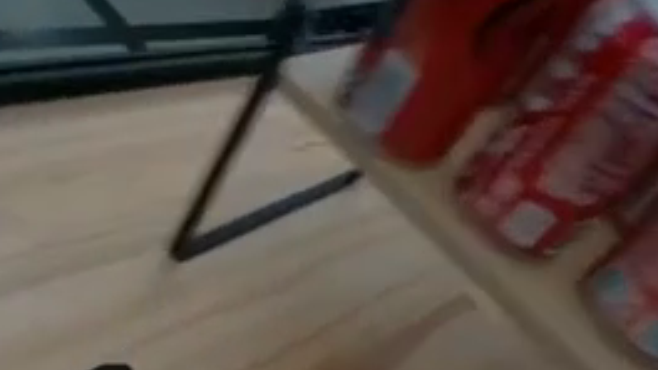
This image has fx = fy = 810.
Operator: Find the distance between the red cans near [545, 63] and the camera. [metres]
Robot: around 0.353 m
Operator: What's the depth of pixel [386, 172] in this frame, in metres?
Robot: around 0.384 m
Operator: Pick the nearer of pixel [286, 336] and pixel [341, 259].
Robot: pixel [286, 336]
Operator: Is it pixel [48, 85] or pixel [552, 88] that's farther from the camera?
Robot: pixel [48, 85]
